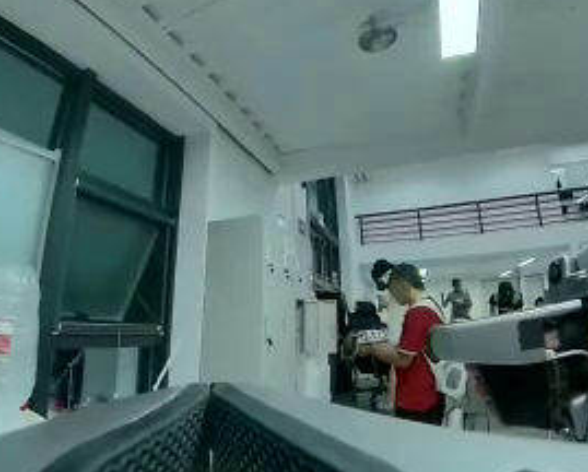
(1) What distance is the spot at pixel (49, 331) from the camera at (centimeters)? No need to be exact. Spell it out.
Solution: One hundred twenty-one centimetres
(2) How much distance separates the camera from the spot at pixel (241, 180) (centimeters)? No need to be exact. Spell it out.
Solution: Two hundred seventy-six centimetres
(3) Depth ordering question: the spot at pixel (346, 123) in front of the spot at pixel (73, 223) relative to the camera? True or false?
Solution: False
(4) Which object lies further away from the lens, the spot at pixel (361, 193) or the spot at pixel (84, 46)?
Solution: The spot at pixel (361, 193)
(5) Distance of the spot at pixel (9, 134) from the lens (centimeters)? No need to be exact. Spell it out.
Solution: One hundred thirteen centimetres
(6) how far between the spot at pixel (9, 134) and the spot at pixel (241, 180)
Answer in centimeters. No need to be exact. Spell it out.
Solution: One hundred eighty-four centimetres
